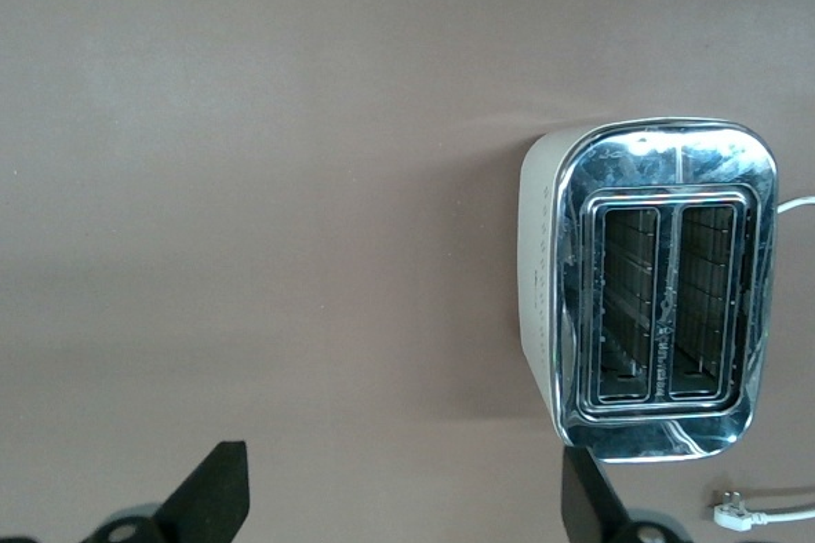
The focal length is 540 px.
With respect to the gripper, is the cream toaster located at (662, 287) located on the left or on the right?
Right

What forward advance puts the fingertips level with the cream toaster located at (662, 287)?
0.209 m

